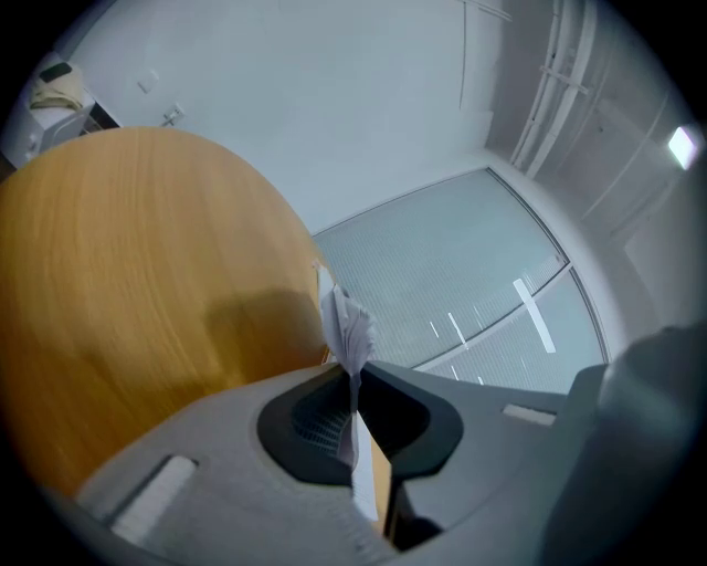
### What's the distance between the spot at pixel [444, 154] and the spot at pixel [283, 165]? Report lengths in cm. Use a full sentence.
The distance separating the spot at pixel [444, 154] and the spot at pixel [283, 165] is roughly 142.4 centimetres.

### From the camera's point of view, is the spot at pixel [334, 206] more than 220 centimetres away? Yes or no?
no

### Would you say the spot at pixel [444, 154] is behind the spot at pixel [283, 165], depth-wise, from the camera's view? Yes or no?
yes

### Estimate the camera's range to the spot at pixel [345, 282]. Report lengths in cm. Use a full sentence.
Along the camera's viewing axis, the spot at pixel [345, 282] is 105.9 centimetres out.

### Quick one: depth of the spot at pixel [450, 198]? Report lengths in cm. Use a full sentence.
The distance between the lens and the spot at pixel [450, 198] is 112.2 centimetres.

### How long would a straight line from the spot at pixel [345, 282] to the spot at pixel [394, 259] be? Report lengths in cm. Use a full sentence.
Going straight from the spot at pixel [345, 282] to the spot at pixel [394, 259] covers 35.2 centimetres.

